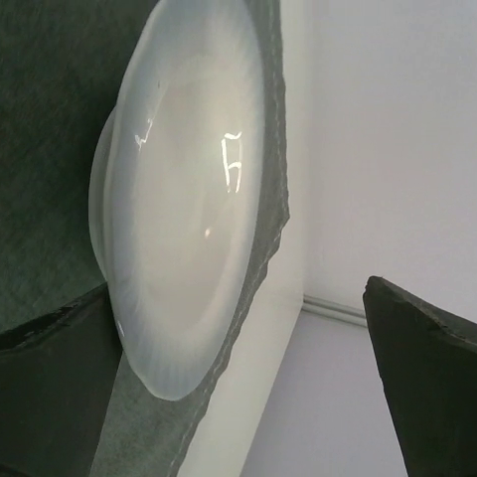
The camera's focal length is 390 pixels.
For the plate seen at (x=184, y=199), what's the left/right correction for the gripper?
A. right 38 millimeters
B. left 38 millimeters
B. left 38 millimeters
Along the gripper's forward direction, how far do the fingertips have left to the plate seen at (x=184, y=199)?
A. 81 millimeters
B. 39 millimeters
A. 81 millimeters
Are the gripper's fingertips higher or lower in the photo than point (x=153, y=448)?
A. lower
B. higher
B. higher
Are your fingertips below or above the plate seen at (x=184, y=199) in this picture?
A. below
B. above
A. below
